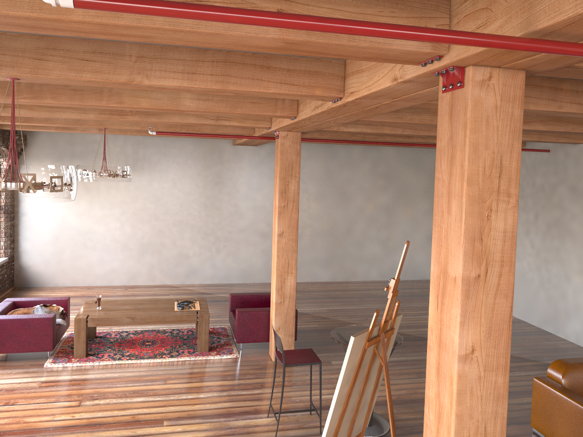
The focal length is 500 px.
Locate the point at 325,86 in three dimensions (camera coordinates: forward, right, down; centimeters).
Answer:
(368, 25, -79)

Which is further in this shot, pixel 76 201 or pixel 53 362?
pixel 76 201

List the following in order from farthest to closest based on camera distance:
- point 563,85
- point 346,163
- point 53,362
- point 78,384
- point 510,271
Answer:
1. point 346,163
2. point 53,362
3. point 78,384
4. point 563,85
5. point 510,271

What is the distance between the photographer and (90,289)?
10359 millimetres

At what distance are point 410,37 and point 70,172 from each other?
8.43ft

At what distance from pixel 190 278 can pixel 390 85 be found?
8963mm

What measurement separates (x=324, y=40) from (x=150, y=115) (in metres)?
4.50

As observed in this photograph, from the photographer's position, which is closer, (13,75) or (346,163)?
(13,75)

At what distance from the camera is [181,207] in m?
11.0

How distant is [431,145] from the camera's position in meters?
8.02

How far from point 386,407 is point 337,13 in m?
4.68

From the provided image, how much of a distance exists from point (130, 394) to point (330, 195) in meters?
6.99

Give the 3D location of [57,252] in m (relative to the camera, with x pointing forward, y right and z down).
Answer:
(10.45, -4.85, 1.20)

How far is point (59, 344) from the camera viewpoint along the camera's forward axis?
7.10m

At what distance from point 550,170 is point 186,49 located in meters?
7.19

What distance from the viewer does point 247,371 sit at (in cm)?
642

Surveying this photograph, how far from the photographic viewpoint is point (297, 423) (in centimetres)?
514

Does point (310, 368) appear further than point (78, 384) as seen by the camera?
No

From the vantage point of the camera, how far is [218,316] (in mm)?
8740

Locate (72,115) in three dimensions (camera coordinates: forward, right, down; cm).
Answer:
(603, -263, -95)

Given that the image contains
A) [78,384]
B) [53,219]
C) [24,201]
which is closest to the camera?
[24,201]

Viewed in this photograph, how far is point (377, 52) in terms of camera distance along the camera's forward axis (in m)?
2.32

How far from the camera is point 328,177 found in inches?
459
